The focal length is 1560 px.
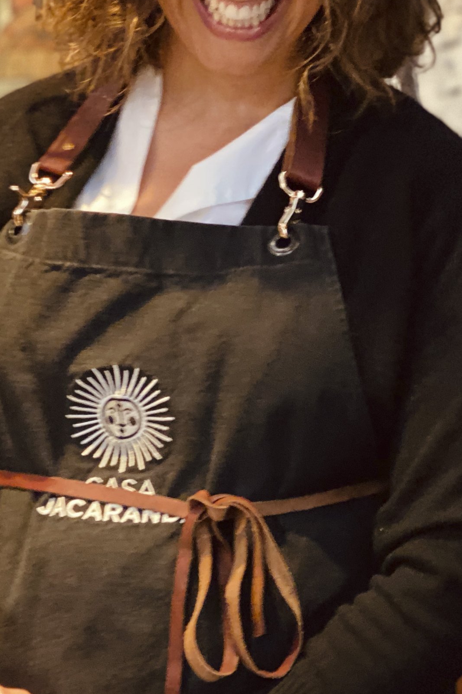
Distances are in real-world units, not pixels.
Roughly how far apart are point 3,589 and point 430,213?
1.57ft

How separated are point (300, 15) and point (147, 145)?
18 cm

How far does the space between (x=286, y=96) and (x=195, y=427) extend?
33cm

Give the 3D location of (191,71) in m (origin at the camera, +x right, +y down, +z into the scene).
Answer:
(-0.04, -0.25, 1.44)

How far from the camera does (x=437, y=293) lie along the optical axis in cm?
127

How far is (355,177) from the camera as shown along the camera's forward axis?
133 cm

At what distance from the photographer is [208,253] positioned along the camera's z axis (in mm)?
1316

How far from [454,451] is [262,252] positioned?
23cm

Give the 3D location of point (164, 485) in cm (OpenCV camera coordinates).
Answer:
(-6, 11, 129)

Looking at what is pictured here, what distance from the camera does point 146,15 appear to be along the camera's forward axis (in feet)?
4.67

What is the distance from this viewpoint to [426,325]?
1.27 m

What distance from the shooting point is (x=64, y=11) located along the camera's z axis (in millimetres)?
1468

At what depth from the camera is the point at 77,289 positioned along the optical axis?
52.8 inches

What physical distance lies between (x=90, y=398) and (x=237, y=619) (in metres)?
0.22

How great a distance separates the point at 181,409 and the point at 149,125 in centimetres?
29

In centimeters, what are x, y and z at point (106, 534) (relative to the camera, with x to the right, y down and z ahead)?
(-10, 16, 129)

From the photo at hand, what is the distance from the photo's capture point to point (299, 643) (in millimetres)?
1270

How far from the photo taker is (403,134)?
134cm
